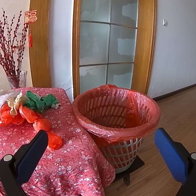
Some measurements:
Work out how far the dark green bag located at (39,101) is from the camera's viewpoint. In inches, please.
13.3in
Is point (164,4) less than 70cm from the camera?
no
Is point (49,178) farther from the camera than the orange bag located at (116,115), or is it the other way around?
the orange bag located at (116,115)
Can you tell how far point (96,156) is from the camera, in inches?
10.2in
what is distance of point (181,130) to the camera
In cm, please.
127.9cm
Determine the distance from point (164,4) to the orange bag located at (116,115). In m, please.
1.700m
